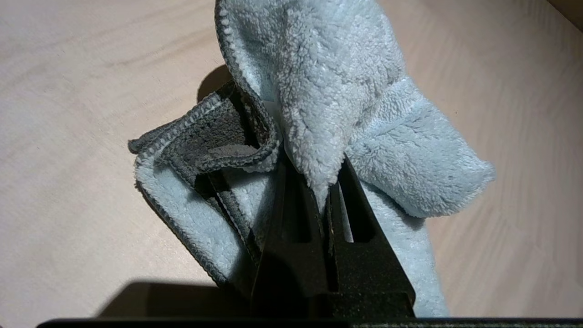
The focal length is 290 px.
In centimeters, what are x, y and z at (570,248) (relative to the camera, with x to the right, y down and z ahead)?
(19.3, 5.8, 20.2)

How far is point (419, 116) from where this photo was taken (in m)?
0.129

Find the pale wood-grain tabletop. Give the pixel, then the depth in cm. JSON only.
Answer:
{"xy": [68, 136], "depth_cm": 12.3}

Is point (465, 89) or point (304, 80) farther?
point (465, 89)

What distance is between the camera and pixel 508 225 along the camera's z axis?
0.189 m

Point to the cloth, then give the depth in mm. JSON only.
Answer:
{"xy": [318, 90], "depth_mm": 101}

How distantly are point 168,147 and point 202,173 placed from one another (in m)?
0.017

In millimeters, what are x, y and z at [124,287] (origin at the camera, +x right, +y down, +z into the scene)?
(-64, 47, 111)

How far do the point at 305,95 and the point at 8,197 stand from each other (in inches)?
4.60

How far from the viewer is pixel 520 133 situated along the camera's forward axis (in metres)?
0.230

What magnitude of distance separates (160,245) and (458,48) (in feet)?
0.864

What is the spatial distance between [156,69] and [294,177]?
97 mm

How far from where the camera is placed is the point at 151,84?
0.470 ft

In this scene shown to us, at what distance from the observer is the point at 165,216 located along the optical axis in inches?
4.71

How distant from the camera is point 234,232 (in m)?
0.125

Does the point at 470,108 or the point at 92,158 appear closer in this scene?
the point at 92,158

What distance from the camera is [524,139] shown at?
22.9 centimetres

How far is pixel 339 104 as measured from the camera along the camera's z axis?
0.104 m

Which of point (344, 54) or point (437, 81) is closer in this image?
point (344, 54)
